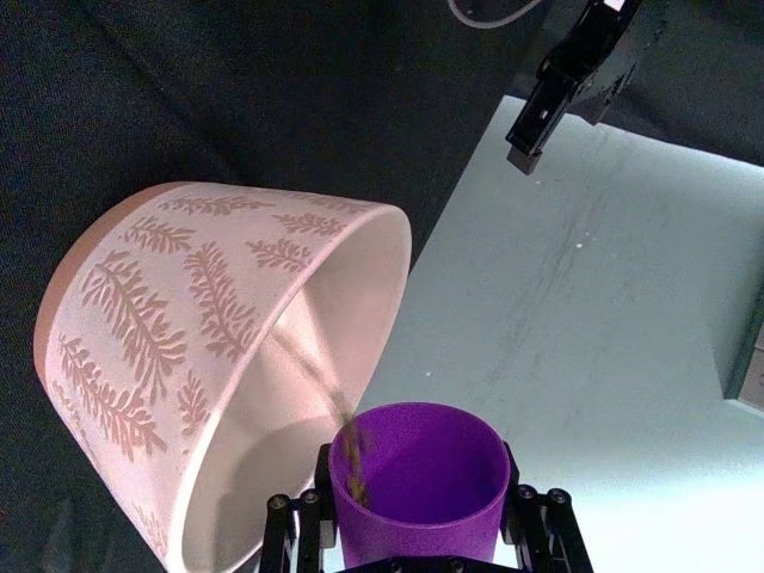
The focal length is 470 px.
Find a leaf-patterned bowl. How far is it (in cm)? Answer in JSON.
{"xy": [155, 300], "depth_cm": 11.8}
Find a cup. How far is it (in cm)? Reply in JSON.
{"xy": [418, 478], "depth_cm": 16.5}
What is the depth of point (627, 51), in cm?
26.3
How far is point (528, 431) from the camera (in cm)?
75.9
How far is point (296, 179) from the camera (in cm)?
24.1
